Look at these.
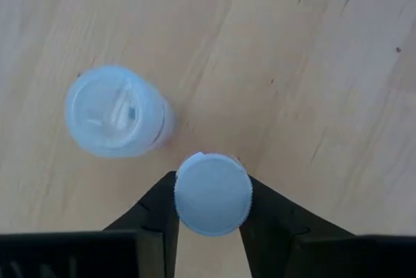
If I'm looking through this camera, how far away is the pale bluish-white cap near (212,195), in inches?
3.4 inches.

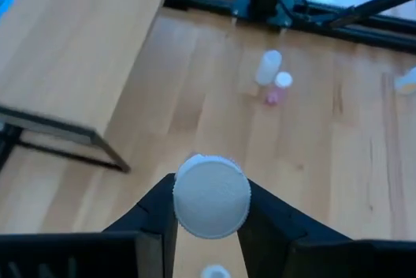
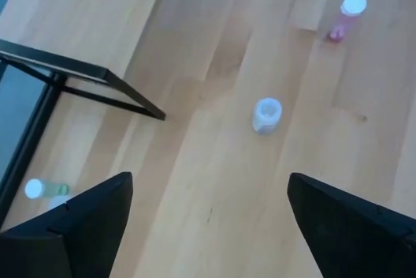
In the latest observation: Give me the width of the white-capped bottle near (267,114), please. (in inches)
1.3 inches.

